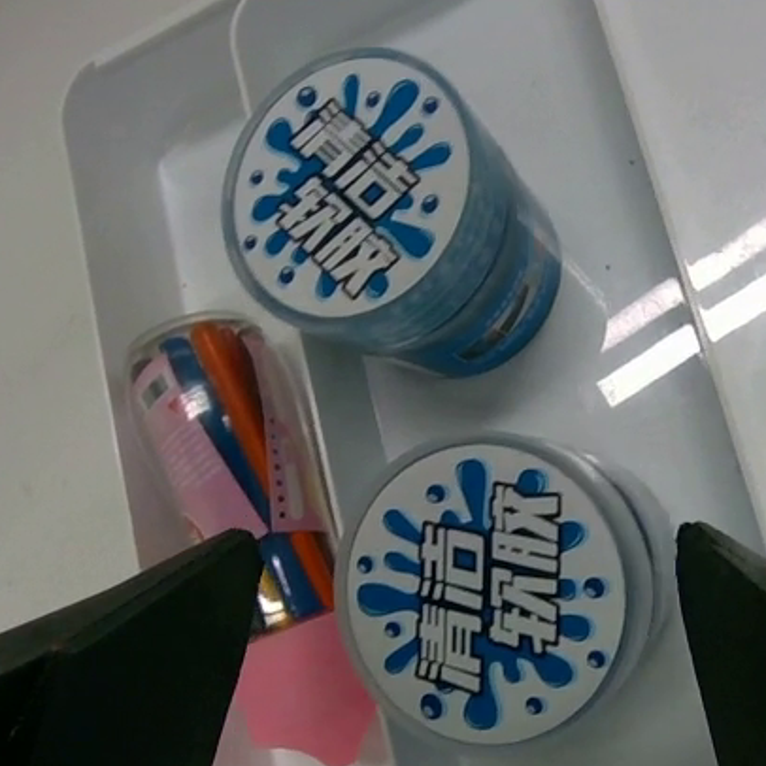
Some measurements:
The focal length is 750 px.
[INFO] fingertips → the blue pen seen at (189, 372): 10.9 centimetres
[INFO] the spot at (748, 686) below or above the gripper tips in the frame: below
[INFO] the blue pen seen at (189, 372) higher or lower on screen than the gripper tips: higher
